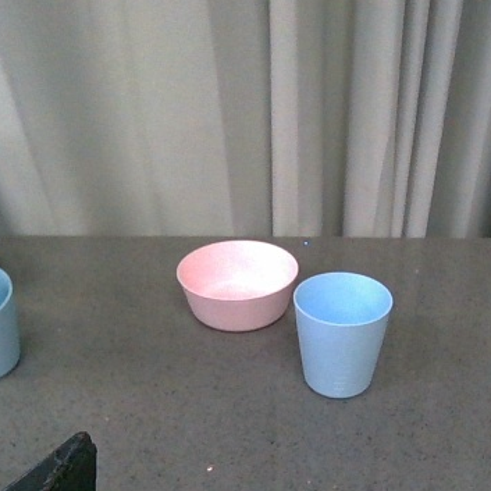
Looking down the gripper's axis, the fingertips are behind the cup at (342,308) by 0.342 meters.
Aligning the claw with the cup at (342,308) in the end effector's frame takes 0.047 meters to the right and 0.159 meters down.
